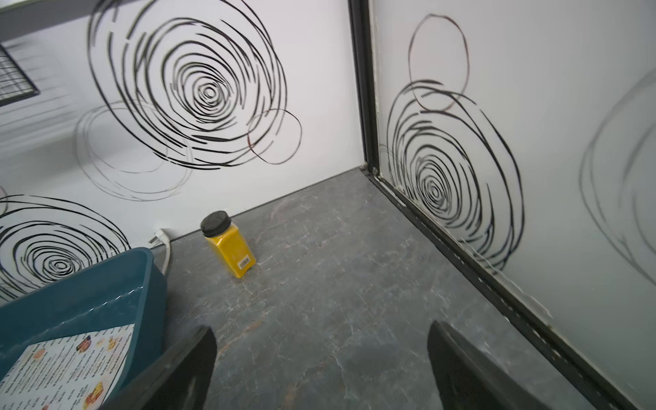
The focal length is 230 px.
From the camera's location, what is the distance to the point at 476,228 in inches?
13.51

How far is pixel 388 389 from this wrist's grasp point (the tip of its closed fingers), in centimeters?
19.9

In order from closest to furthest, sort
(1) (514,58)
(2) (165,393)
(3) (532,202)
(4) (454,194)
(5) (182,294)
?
(2) (165,393) → (1) (514,58) → (3) (532,202) → (4) (454,194) → (5) (182,294)

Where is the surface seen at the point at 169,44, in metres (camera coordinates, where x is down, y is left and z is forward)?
(-0.257, 0.261, 0.394)

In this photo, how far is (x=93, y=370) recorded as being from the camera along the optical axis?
1.031 feet

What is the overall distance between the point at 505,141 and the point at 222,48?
461 millimetres

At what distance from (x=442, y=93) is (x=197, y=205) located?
533 mm

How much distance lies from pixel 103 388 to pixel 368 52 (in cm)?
64.5

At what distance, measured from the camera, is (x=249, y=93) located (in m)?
0.462

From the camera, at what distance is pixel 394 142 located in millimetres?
495

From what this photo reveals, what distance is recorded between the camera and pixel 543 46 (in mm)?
196

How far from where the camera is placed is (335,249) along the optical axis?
1.285ft

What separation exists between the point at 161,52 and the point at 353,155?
1.403 ft

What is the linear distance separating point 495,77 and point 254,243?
427 mm

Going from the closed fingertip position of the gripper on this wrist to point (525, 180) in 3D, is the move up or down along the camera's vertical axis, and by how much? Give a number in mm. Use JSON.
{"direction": "up", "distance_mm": 74}

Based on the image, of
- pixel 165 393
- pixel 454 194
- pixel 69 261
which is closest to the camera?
pixel 165 393

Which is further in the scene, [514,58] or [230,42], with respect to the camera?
[230,42]

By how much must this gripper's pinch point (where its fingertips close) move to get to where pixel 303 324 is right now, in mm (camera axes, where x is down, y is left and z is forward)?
(98, 24, 211)

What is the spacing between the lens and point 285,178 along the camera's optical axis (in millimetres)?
568

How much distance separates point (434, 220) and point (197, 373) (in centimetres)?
44.6

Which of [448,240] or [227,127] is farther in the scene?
[227,127]

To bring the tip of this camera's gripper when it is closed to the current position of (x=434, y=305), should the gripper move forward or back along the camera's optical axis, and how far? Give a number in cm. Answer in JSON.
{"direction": "forward", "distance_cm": 18.9}

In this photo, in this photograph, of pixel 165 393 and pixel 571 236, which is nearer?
pixel 165 393

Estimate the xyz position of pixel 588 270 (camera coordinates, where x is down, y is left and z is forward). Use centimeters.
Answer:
(5.8, -25.4, 21.7)

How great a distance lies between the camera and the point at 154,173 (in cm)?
48.7

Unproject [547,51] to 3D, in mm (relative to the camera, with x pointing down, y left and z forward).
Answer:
(-121, -193, 194)

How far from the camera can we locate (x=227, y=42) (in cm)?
41.3
